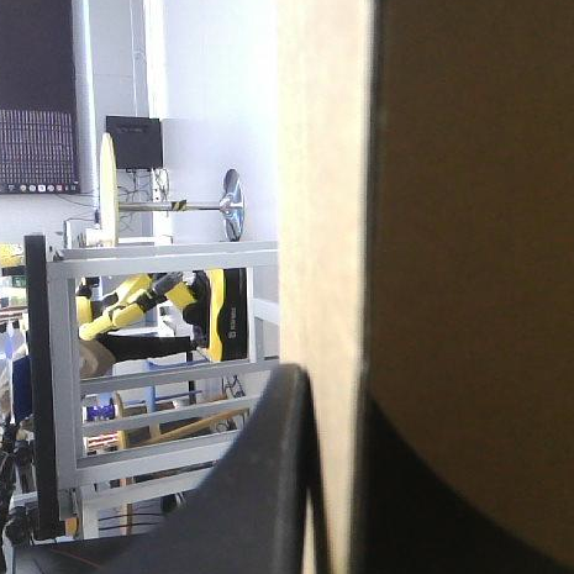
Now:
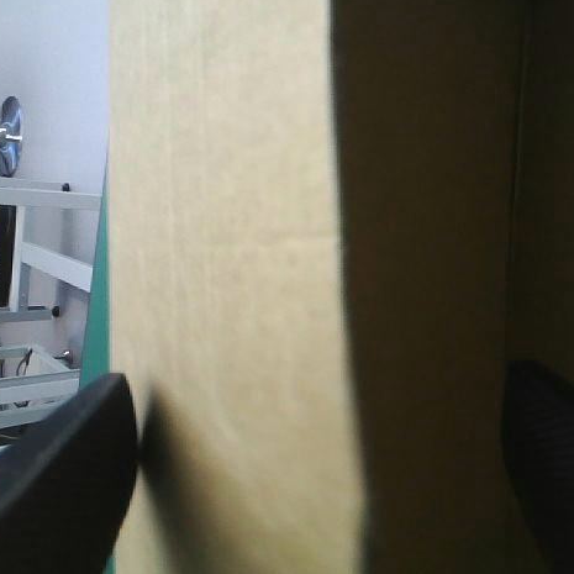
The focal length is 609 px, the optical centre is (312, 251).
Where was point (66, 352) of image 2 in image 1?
hidden
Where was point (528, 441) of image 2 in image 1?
on the gripper
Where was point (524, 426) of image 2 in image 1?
on the gripper
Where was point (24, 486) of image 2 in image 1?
on the gripper
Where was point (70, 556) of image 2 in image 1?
on the gripper
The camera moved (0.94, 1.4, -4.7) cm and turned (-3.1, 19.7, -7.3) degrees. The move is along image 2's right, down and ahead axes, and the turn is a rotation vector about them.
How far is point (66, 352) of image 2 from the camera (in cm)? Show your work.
Same point in image 1: hidden, so can't triangulate
Depth by eye ≈ 316.9 cm
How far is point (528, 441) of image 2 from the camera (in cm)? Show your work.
Same point in image 1: it moves with the camera, so can't triangulate
Depth by eye ≈ 10.7 cm
